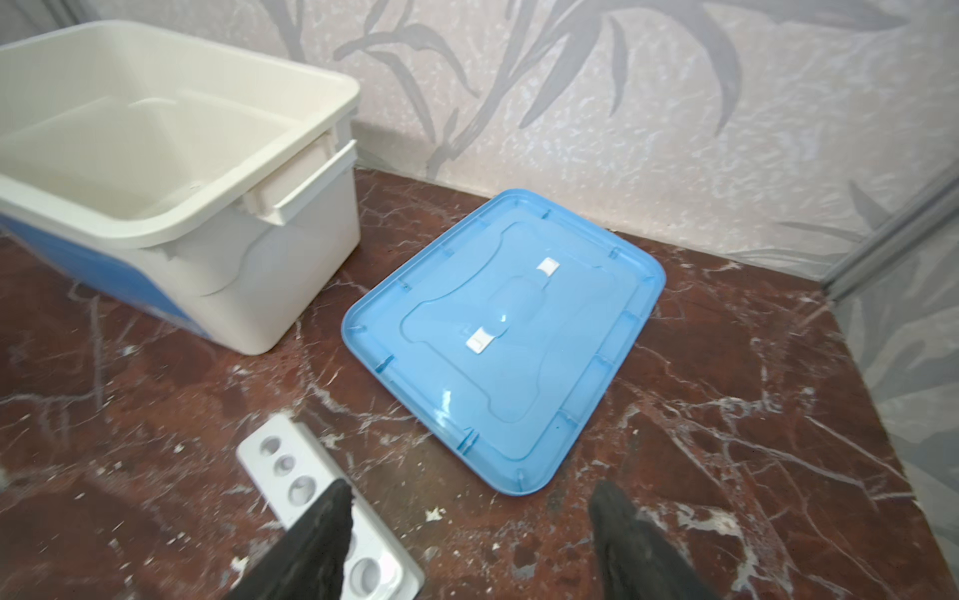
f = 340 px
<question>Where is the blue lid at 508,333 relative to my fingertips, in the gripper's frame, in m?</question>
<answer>It's 0.049 metres right, 0.104 metres down and 0.249 metres forward.</answer>
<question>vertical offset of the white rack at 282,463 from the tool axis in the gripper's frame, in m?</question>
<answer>Move the gripper 0.116 metres down.</answer>
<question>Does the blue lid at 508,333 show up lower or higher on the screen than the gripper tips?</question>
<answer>The blue lid at 508,333 is higher in the picture.</answer>
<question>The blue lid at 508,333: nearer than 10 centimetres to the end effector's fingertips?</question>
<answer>no</answer>
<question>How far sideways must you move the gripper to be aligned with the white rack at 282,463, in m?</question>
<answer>Something like 0.128 metres left.</answer>
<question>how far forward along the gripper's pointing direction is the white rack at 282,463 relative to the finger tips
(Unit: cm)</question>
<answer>That'd be 10.6 centimetres.</answer>
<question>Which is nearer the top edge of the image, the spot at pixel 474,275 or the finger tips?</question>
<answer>The spot at pixel 474,275 is closer to the top edge than the finger tips.</answer>
